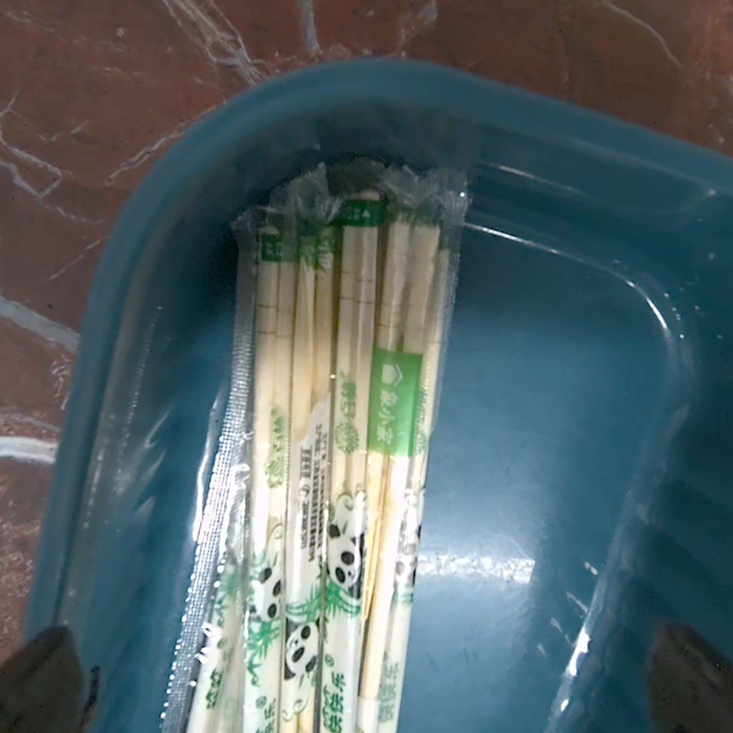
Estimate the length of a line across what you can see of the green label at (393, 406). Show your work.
Physical size ≈ 2.6 cm
Opposite edges: (389, 454), (398, 351)
Apparent size = √((398 - 389)² + (454 - 351)²) = 103 px
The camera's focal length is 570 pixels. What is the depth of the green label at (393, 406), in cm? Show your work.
Distance = focal length × physical size / apparent size = 570 × 2.6 / 103 = 14.4 cm
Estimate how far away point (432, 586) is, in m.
0.176
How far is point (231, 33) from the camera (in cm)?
14.8
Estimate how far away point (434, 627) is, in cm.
17.8
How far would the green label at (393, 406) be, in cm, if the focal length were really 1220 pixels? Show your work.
Distance = focal length × physical size / apparent size = 1220 × 2.6 / 103 = 30.8 cm
